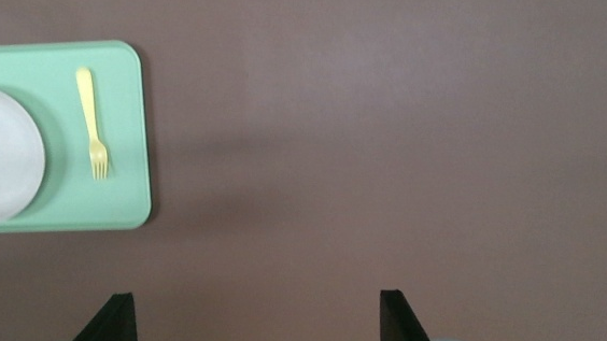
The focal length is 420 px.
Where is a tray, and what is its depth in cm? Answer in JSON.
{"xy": [127, 154], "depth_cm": 59.4}
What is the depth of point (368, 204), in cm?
59.3
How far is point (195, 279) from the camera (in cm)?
61.3
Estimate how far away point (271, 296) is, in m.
0.612
